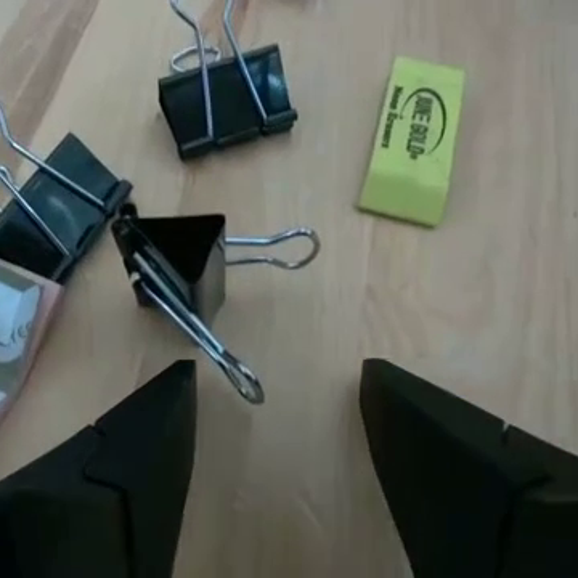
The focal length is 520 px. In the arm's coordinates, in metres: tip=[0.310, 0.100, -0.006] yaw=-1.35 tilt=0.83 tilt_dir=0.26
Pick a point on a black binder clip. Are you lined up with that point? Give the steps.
Black binder clip: at (40, 235)
Spot straight below the gripper: (276, 386)
Error right in the image: about -0.052 m
Error up in the image: about 0.032 m
Image right, in the arm's axes = (cos(yaw), sin(yaw)) = (cos(-1.35), sin(-1.35)) = (0.219, -0.976)
Image up, in the arm's axes = (-sin(yaw), cos(yaw)) = (0.976, 0.219)
Move = error right * image right + error up * image up = -0.052 * (0.219, -0.976) + 0.032 * (0.976, 0.219) = (0.020, 0.058) m
Goal = tip + move = (0.310, 0.100) + (0.020, 0.058) = (0.330, 0.158) m
Length of the move = sqrt(0.020^2 + 0.058^2) = 0.061 m
Lined up (within 0.02 m)? 0.061 >= 0.02, so no
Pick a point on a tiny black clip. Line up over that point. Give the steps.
Tiny black clip: at (169, 246)
Spot straight below the gripper: (276, 386)
Error right in the image: about -0.021 m
Error up in the image: about 0.018 m
Image right, in the arm's axes = (cos(yaw), sin(yaw)) = (cos(-1.35), sin(-1.35)) = (0.219, -0.976)
Image up, in the arm's axes = (-sin(yaw), cos(yaw)) = (0.976, 0.219)
Move = error right * image right + error up * image up = -0.021 * (0.219, -0.976) + 0.018 * (0.976, 0.219) = (0.013, 0.024) m
Goal = tip + move = (0.310, 0.100) + (0.013, 0.024) = (0.323, 0.124) m
Length of the move = sqrt(0.013^2 + 0.024^2) = 0.027 m
Lined up before the move (within 0.02 m)? 0.027 >= 0.02, so no
